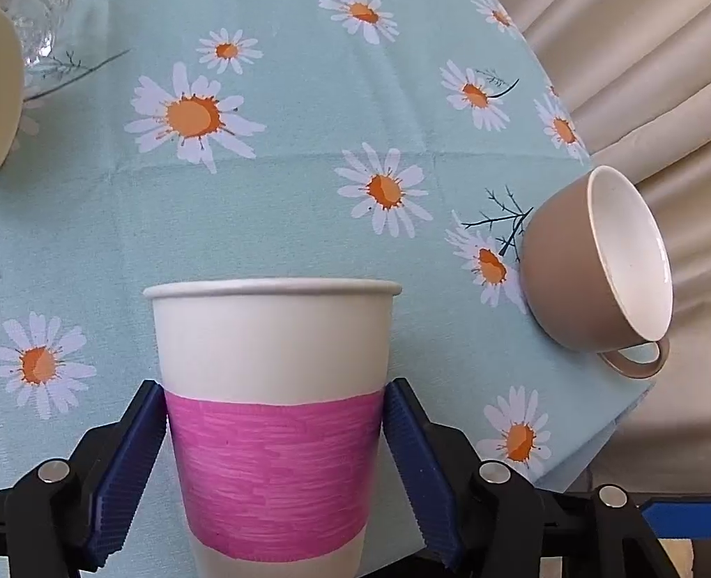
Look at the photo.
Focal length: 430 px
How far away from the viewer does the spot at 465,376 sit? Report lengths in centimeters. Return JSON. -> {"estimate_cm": 21}
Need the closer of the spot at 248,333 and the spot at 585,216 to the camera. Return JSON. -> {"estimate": "spot at 248,333"}
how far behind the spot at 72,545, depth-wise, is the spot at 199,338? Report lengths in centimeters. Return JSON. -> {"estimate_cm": 4}
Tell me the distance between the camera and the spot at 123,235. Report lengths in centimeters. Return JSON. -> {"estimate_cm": 16}
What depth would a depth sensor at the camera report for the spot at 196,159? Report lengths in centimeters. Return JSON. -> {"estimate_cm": 18}
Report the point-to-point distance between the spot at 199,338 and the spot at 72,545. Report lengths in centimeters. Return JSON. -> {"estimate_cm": 5}
